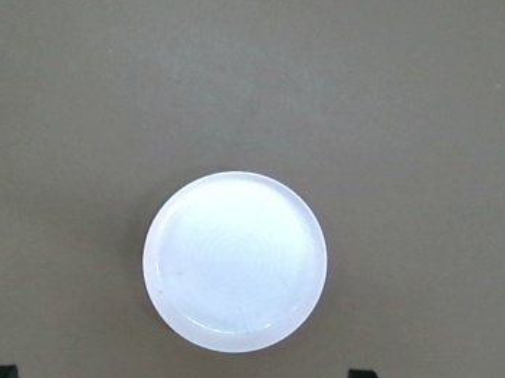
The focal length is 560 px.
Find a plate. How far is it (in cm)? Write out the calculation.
Pixel: (236, 249)
Edge pixels: (143, 261), (325, 261)
Size in the image = 325 − 143 = 182 px
Physical size ≈ 18.4 cm
Distance from the camera = focal length × physical size ÷ size in the image = 560 × 18.4 ÷ 182 = 56.6 cm
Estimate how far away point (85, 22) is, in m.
0.560
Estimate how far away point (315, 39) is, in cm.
56.4
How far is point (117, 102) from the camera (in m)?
0.566
